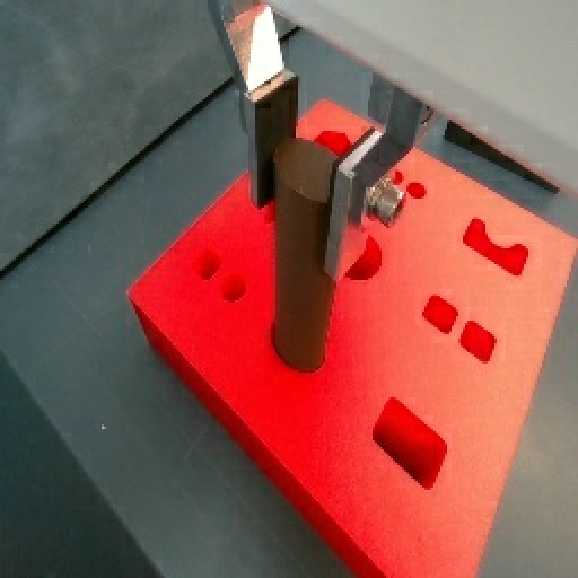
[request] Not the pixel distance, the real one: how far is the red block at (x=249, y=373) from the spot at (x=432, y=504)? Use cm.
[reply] roughly 10.9 cm
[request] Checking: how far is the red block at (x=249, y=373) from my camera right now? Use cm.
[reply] 20.9 cm.
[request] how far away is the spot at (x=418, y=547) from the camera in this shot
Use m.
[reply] 0.166 m, roughly.
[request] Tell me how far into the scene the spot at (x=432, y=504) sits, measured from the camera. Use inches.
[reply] I'd say 6.9 in.
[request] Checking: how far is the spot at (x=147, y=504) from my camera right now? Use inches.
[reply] That's 8.7 in.
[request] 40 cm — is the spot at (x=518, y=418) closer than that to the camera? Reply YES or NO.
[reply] YES
